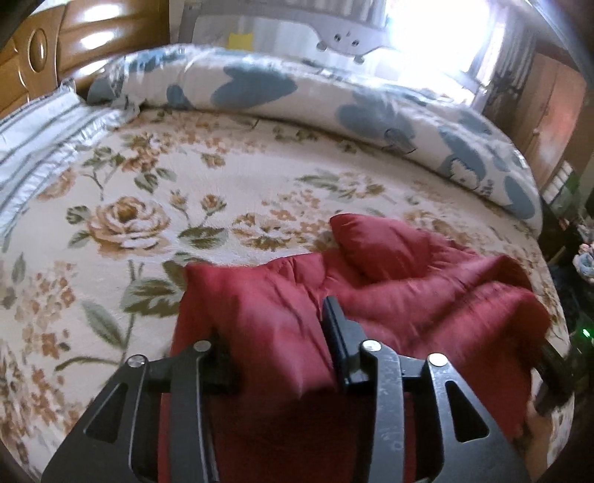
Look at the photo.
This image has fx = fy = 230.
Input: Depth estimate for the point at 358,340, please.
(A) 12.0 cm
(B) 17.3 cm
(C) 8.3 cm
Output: C
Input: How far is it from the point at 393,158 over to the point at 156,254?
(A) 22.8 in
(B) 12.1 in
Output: A
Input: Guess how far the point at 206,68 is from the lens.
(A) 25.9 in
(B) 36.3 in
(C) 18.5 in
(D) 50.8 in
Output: C
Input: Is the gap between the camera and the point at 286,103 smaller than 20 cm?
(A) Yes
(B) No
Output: B
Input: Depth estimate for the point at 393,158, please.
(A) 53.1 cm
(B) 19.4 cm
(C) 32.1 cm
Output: A
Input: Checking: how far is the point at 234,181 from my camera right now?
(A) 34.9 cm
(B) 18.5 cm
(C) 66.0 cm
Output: A
